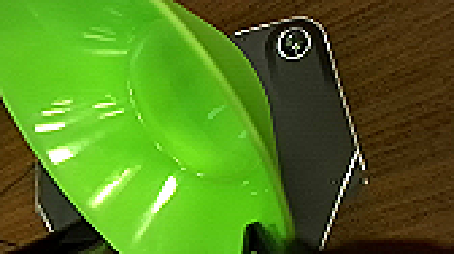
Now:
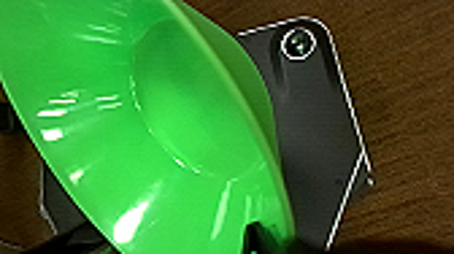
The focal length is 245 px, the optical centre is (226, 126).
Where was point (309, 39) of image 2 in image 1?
[304, 38]
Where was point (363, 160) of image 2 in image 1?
[358, 160]
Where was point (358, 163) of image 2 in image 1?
[352, 162]
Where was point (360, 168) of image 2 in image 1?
[355, 168]
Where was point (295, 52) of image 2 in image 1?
[290, 52]
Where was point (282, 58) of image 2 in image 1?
[277, 57]
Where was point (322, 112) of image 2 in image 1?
[318, 111]
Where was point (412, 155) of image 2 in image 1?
[404, 152]
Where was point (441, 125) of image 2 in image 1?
[433, 123]
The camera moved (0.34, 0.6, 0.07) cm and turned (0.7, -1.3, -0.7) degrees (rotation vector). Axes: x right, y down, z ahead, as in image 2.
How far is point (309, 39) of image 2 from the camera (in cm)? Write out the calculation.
In image 1: (304, 38)
Lens distortion: small
Without the rotation = (304, 38) rotated by (-0.7, 1.3, 0.7) degrees = (311, 42)
Parallax in y = 42 - 39 = 3 px, too small to triangulate
Estimated depth ~ 44.4 cm
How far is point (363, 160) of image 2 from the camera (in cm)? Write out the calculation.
In image 1: (358, 160)
Lens distortion: small
Without the rotation = (358, 160) rotated by (-0.7, 1.3, 0.7) degrees = (365, 165)
Parallax in y = 165 - 160 = 5 px, too small to triangulate
Estimated depth ~ 43.0 cm
